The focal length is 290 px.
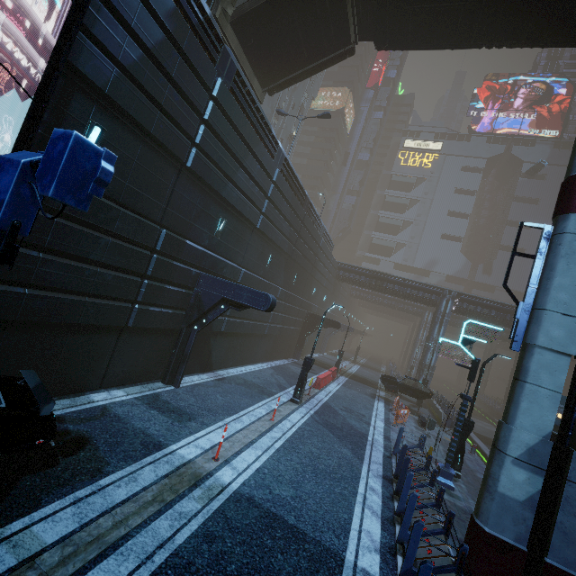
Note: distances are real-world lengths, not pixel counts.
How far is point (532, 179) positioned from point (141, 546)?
8983 cm

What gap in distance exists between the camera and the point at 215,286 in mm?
12078

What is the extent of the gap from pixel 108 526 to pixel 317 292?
27.5 m

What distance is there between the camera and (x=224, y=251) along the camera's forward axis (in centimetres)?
1404

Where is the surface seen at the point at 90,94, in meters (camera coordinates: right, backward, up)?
(-4.91, -7.16, 4.82)

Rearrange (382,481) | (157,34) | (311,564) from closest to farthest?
(311,564) < (157,34) < (382,481)

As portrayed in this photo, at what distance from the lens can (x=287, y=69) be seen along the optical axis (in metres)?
17.5

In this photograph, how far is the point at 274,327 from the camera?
22344mm

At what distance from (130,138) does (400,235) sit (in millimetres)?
73881

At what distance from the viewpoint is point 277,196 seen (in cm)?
1694

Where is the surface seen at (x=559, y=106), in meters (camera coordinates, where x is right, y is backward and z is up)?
(63.13, -67.00, 42.19)

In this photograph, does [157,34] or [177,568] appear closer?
[177,568]

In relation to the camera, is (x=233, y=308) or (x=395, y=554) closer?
(x=395, y=554)

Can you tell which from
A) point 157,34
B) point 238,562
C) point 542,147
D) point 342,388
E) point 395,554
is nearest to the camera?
point 238,562

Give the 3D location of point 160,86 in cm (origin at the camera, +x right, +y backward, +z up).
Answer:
(-377, -853, 596)

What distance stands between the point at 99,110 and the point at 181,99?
2774 mm

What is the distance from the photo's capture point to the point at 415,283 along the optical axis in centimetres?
3372

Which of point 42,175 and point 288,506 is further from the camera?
point 288,506

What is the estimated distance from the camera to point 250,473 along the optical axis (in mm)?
7945

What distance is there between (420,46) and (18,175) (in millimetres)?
20106

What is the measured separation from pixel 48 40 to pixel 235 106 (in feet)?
21.9

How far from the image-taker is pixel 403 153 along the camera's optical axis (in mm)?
77000

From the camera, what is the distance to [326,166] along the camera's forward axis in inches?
2665
